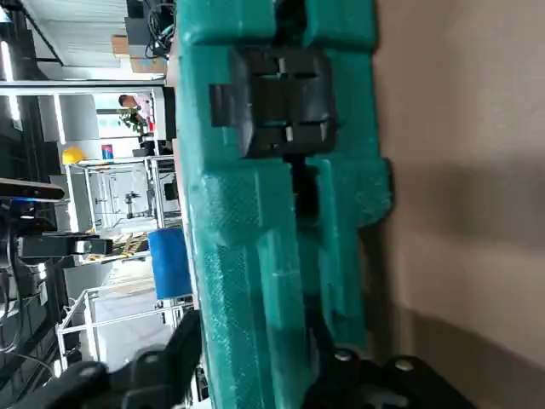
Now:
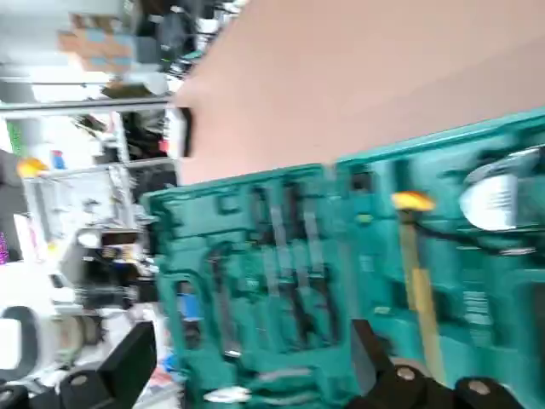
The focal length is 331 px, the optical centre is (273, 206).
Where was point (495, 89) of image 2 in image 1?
out of view
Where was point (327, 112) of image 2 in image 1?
hidden
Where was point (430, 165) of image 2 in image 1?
hidden
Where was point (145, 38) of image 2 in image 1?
[137, 19]
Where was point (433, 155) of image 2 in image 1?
hidden
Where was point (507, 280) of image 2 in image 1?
hidden
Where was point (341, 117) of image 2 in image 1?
hidden
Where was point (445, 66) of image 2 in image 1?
out of view
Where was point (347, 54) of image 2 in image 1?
out of view
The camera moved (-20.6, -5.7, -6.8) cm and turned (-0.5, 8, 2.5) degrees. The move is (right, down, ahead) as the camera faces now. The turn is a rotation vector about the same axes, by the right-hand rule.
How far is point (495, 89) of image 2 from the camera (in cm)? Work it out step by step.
Match in image 1: out of view, so can't triangulate
Estimated depth: about 27.4 cm
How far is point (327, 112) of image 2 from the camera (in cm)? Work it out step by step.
Match in image 1: hidden, so can't triangulate
Estimated depth: about 46.8 cm
